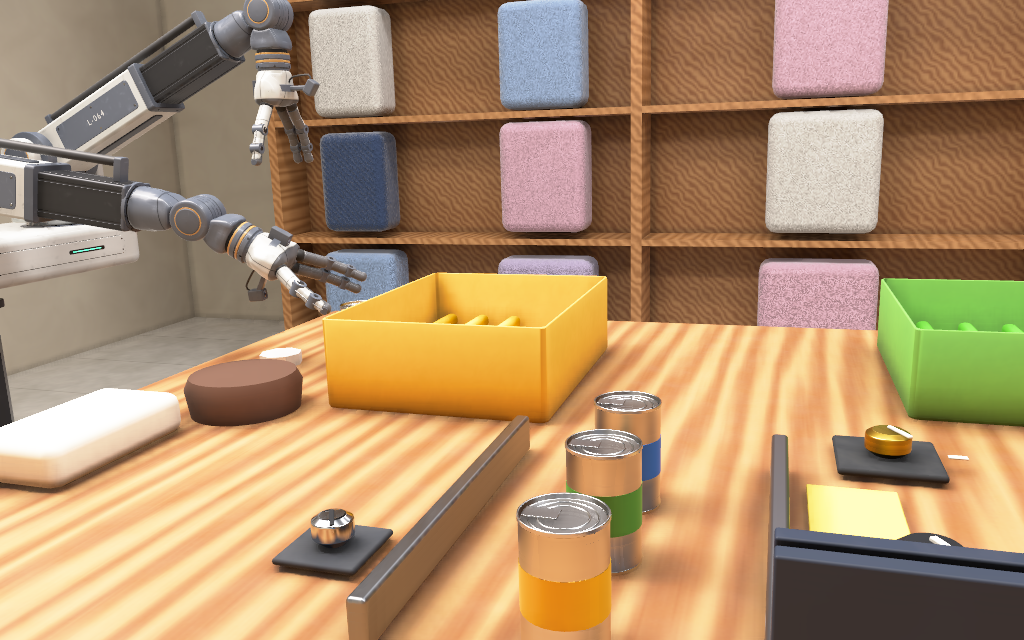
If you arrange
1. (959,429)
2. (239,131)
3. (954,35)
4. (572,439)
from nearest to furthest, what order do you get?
(572,439)
(959,429)
(954,35)
(239,131)

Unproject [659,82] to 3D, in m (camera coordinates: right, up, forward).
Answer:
(0.699, 1.125, 3.932)

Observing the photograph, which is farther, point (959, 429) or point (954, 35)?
point (954, 35)

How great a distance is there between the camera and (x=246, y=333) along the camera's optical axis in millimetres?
5594

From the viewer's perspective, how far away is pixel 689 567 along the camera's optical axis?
66.0 centimetres

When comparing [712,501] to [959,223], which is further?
[959,223]

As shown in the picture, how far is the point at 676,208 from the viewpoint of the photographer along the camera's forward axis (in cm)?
403.2

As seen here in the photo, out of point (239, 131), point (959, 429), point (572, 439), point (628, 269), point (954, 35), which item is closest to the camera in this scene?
point (572, 439)

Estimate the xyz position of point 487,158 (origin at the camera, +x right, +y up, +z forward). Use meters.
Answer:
(-0.126, 0.830, 4.267)

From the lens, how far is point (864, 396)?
106.9 cm

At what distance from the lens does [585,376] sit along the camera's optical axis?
47.17 inches

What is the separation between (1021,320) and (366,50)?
342.1 centimetres

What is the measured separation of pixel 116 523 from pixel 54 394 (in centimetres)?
407.4

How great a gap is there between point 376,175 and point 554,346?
3.318 m

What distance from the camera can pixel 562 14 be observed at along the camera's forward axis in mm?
3719

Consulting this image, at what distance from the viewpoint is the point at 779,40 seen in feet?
11.421

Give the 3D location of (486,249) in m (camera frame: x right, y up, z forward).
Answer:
(-0.134, 0.372, 4.373)

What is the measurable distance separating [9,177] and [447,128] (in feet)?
10.394

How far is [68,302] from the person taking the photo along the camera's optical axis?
5.084 m

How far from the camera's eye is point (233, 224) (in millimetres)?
1246

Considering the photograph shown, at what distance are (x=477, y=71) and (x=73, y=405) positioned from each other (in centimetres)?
351.0

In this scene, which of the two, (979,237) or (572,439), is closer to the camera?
(572,439)

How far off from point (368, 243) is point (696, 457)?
3.558m
